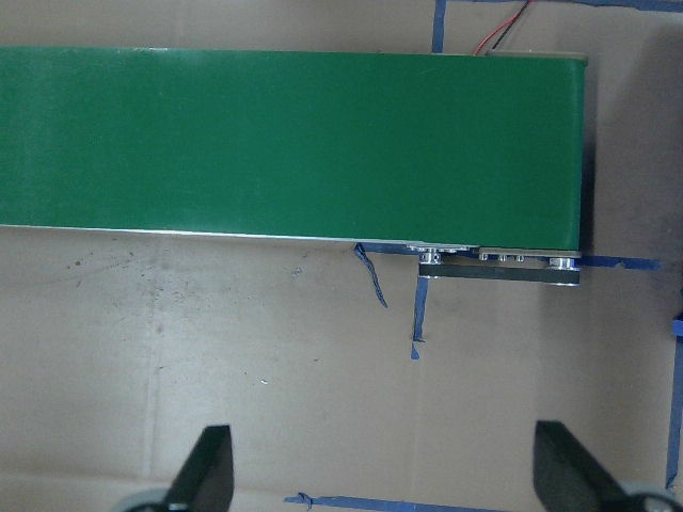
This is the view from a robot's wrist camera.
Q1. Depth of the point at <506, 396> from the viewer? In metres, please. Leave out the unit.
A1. 0.458

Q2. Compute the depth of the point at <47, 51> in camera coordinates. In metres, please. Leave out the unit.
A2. 0.405

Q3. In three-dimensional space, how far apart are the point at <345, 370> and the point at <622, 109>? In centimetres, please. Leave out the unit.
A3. 35.2

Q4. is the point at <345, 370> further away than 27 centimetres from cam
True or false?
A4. true

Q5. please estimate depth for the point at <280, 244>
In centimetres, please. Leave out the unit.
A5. 46.9

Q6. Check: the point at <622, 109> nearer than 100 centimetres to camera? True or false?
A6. true

